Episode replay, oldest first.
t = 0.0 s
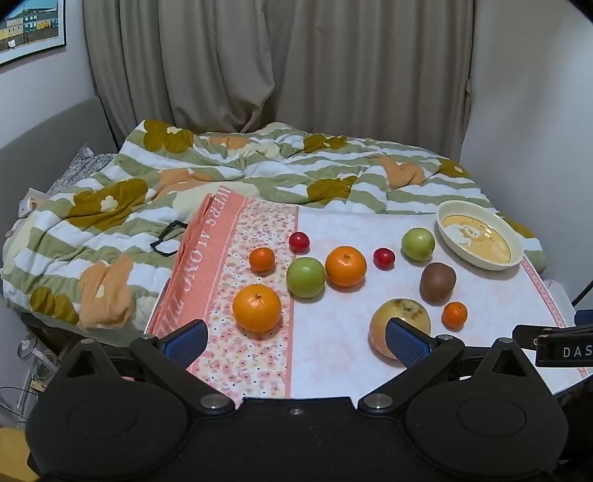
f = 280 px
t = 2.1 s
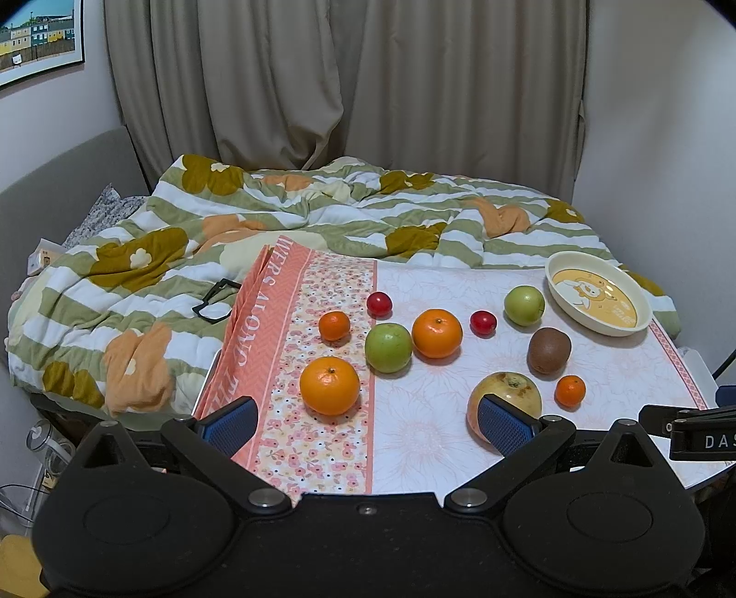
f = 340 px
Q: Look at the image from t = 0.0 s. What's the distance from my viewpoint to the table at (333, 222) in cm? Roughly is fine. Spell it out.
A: fifty centimetres
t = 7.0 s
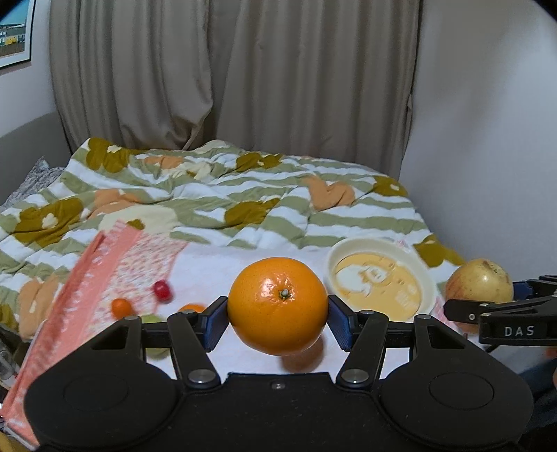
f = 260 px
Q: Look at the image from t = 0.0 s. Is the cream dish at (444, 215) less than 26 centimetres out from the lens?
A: no
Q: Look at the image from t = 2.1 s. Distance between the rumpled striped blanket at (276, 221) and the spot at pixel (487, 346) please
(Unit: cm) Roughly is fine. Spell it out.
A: eighty-one centimetres
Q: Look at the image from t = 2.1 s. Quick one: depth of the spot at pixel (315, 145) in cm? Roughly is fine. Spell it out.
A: one hundred thirty-three centimetres
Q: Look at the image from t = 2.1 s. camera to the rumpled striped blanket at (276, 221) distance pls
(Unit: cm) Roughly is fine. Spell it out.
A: one hundred centimetres
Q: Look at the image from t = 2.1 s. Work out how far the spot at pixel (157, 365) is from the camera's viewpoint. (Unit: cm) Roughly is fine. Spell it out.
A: sixty-two centimetres
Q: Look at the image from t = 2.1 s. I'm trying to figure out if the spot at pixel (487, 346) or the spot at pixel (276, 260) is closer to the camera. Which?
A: the spot at pixel (487, 346)
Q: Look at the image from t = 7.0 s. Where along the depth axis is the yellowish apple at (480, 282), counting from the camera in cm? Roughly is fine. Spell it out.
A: seventeen centimetres
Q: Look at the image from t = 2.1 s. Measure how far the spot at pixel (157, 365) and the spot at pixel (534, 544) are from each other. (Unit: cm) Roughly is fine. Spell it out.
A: seventy-five centimetres
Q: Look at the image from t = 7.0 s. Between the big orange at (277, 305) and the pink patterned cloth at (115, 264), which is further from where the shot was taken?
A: the pink patterned cloth
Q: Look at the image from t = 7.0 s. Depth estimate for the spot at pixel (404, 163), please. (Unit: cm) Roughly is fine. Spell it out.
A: one hundred thirty-two centimetres
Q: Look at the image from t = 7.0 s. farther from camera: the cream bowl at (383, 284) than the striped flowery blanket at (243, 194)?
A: no
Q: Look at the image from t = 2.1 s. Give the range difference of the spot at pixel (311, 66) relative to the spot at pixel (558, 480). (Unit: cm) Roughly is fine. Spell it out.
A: one hundred one centimetres
